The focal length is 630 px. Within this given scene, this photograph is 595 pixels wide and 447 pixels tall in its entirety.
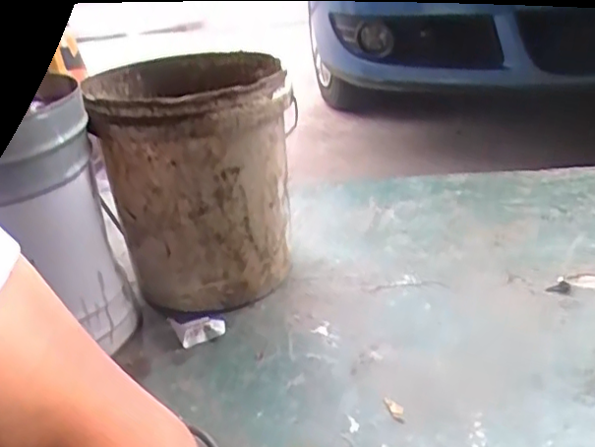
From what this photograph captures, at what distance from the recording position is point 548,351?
30.15 inches

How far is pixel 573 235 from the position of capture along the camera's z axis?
3.280ft

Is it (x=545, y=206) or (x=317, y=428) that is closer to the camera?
(x=317, y=428)

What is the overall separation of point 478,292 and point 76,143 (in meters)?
0.560

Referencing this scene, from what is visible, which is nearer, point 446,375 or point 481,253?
point 446,375

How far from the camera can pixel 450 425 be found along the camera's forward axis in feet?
2.161

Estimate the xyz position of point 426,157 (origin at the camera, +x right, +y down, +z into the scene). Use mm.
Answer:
(361, -186, 1756)

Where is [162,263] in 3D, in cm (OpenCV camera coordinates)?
(-18.6, 5.5, 86.6)

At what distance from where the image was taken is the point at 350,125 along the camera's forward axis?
2.002 meters

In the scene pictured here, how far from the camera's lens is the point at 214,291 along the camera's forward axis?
2.859 ft

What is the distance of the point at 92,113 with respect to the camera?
0.772m

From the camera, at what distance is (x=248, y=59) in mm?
932

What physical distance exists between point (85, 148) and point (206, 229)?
0.185 metres

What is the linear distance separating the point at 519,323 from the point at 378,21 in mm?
878

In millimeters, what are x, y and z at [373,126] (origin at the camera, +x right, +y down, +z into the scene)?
(226, -290, 1876)

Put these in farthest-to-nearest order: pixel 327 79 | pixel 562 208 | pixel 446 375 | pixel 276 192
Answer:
pixel 327 79, pixel 562 208, pixel 276 192, pixel 446 375

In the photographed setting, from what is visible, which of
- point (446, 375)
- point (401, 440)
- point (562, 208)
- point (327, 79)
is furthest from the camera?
point (327, 79)

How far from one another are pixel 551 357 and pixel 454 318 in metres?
0.128

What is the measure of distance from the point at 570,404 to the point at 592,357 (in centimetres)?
10.6

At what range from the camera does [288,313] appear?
2.937 ft

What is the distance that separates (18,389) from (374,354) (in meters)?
0.604

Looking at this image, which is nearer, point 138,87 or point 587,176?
point 138,87

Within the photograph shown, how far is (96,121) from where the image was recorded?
77.8 cm
